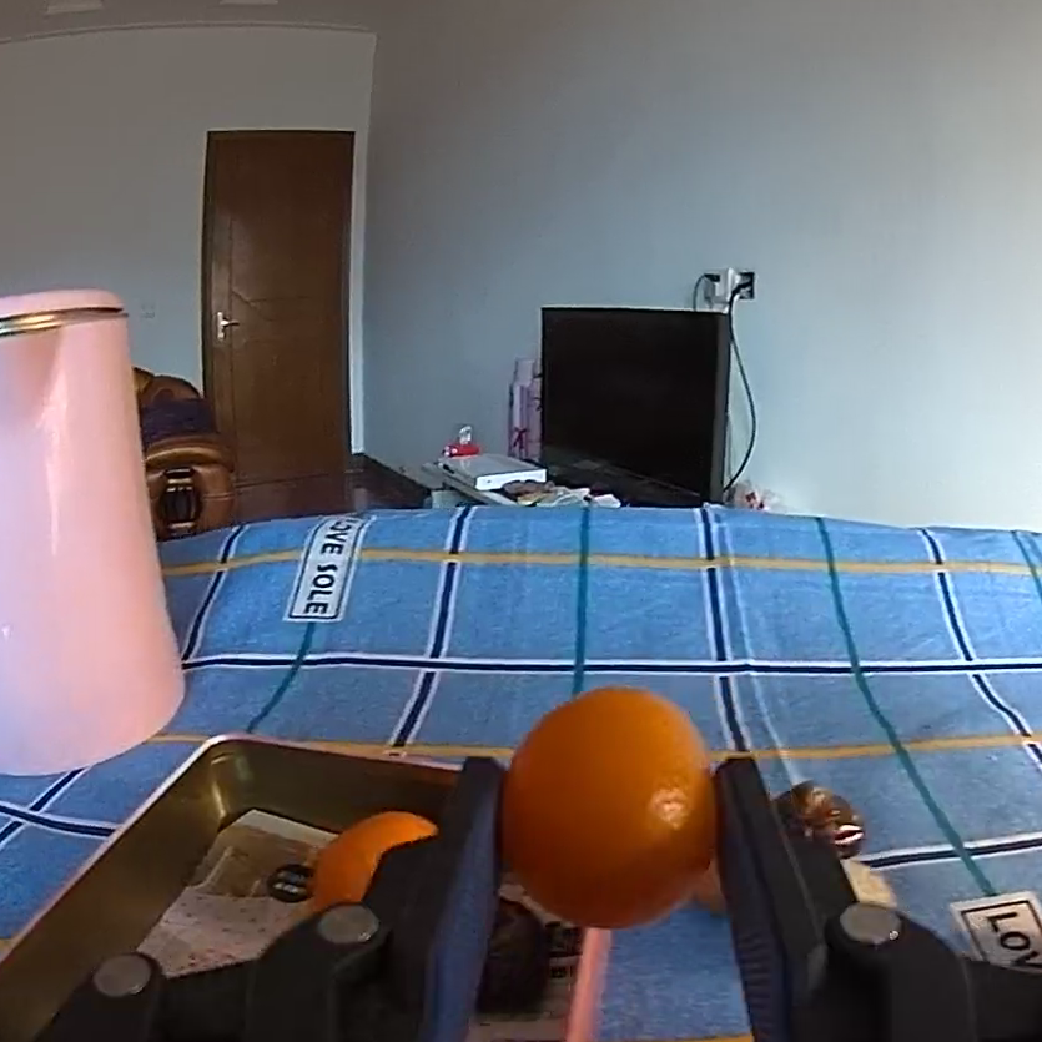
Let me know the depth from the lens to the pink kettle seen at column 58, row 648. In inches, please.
10.9 inches
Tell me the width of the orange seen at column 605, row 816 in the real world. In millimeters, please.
31 millimeters
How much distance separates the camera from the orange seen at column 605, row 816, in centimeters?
10.4 centimeters
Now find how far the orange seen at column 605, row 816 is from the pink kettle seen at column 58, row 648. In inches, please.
11.9 inches
